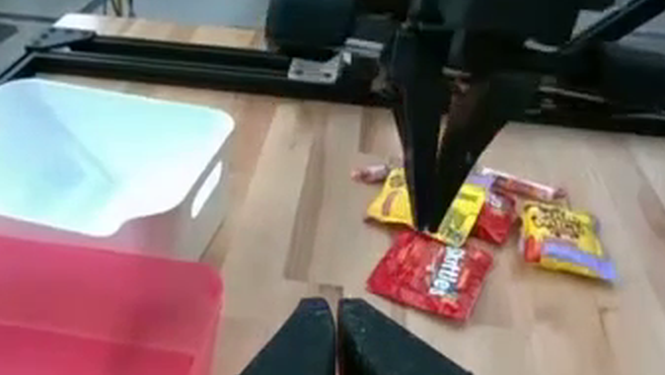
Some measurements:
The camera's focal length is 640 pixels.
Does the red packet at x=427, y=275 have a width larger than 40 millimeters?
yes
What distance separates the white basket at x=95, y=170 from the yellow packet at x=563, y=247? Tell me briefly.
About 374 millimeters, straight-line.
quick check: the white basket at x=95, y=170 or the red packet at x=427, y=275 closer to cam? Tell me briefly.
The red packet is the nearer one.
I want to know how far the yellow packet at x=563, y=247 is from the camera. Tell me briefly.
About 473 millimeters.
